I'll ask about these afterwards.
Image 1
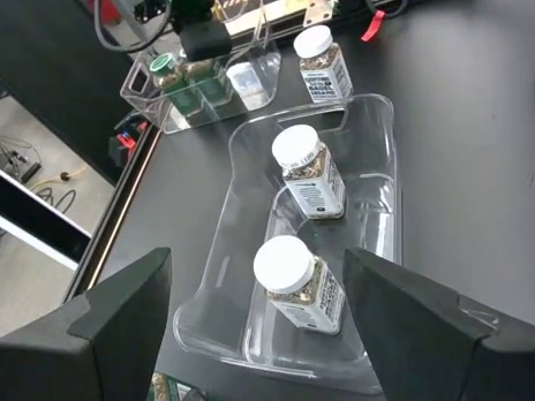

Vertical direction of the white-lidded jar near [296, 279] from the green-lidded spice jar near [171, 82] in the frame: down
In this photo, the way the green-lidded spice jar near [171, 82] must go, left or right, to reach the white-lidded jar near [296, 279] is right.
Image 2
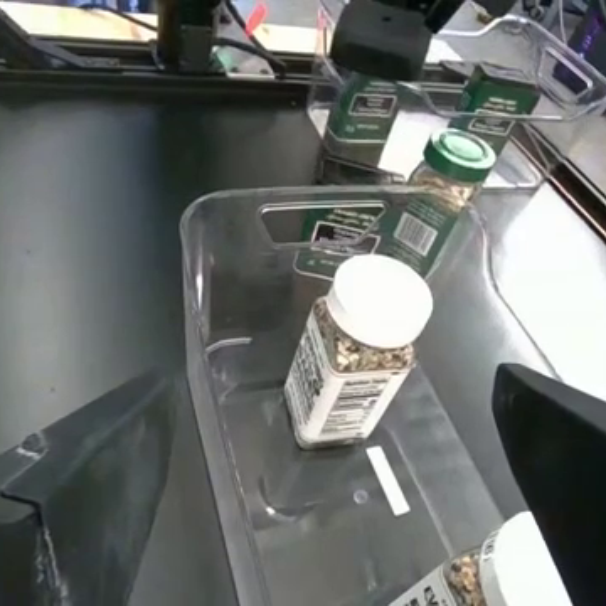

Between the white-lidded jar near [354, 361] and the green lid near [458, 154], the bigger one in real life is the white-lidded jar.
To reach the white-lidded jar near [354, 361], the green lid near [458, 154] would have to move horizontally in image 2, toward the left.
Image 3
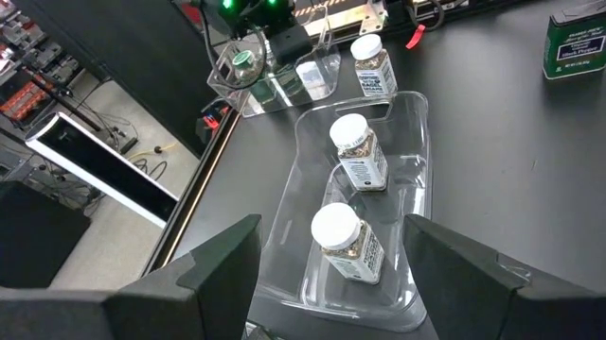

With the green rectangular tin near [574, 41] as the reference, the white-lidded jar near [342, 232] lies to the left in the picture.
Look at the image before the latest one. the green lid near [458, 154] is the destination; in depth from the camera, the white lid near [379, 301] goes farther
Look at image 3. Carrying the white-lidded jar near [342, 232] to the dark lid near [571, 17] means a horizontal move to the right in the frame.
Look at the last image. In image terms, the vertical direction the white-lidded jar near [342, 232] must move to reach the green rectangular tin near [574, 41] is up.
